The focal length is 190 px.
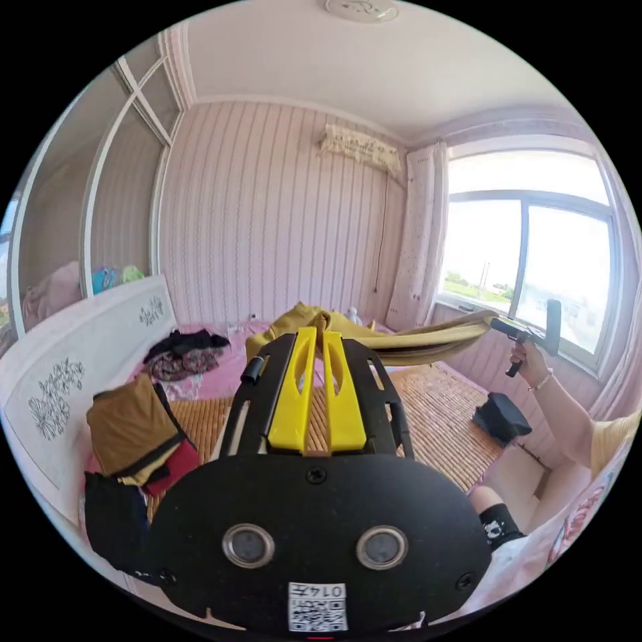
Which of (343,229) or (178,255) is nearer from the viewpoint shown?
(178,255)

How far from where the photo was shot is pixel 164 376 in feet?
2.94

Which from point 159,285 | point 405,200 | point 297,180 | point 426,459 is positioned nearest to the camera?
point 426,459

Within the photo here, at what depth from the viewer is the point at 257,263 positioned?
1.88m

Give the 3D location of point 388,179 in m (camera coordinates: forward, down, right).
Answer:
(1.989, -2.001, 0.903)

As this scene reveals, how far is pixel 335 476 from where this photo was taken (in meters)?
0.05

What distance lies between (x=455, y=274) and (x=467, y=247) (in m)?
0.36

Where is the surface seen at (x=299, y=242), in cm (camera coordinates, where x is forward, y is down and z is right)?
(195.5, -94.0, -25.4)

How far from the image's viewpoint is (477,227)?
1.55 m

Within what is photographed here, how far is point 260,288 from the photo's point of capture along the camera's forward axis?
199.4 cm

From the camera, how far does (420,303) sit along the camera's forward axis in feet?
6.95

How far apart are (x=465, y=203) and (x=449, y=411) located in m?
2.49

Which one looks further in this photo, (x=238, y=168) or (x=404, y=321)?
(x=404, y=321)

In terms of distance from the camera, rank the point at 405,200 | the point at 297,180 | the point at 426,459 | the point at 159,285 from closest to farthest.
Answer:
1. the point at 426,459
2. the point at 159,285
3. the point at 297,180
4. the point at 405,200

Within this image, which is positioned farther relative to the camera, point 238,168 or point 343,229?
point 343,229

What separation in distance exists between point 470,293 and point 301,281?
1.99 meters

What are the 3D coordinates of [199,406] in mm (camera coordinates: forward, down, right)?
(786, 399, -621)

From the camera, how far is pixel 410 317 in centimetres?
231.6

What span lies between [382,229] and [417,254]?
57.0 centimetres

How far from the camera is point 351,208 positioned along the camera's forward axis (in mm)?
1995

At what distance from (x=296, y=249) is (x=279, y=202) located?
1.819 ft

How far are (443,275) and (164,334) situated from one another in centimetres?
311.7

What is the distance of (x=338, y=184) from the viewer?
182.4cm
